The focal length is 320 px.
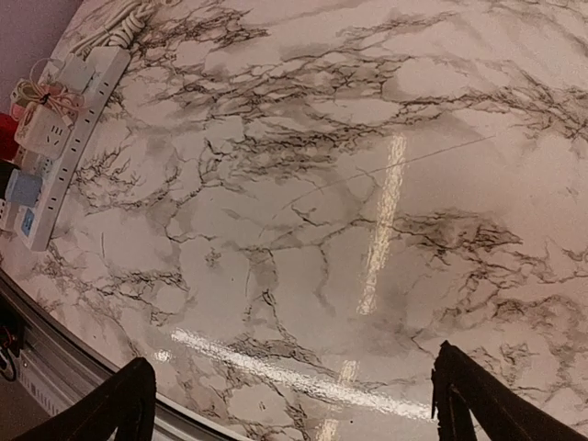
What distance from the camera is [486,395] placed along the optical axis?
0.063m

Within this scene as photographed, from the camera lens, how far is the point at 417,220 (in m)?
0.223

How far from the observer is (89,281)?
314mm

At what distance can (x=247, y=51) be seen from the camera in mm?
304

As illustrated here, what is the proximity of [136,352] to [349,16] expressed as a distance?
40.3 cm

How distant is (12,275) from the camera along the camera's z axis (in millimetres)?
384

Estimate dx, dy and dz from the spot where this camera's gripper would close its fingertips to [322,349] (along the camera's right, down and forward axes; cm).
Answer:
(2.6, 4.8, 13.2)

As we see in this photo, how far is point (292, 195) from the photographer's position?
257 millimetres

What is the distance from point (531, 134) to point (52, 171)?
528 mm

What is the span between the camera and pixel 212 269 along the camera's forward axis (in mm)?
267

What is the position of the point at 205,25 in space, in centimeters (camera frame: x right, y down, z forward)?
(-10.1, -23.9, 33.6)

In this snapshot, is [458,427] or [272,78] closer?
[458,427]

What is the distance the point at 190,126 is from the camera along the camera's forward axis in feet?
1.003

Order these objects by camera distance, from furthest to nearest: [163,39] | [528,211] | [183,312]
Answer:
[163,39] > [183,312] > [528,211]

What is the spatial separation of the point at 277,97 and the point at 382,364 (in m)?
0.243

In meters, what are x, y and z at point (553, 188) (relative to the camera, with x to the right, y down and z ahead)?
(0.213, -0.023, 0.191)

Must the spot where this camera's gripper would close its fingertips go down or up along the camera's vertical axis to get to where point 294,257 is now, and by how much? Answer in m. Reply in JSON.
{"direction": "up", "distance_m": 0.021}

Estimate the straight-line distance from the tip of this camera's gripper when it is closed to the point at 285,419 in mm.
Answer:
170

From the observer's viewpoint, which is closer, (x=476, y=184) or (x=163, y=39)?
(x=476, y=184)

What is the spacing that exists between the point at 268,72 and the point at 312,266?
0.625 ft

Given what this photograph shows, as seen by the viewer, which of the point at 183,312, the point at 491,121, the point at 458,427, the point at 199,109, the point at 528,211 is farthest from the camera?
the point at 199,109

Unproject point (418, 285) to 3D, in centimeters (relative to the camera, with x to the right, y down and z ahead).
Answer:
(9.6, 4.9, 21.4)

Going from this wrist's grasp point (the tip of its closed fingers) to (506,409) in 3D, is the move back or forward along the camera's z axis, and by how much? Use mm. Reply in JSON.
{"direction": "back", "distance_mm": 39}

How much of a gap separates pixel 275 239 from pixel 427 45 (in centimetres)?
22.5

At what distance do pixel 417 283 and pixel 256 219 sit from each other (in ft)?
0.451

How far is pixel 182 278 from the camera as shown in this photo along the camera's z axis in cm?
27.5

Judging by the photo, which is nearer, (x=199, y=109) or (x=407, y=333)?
(x=407, y=333)
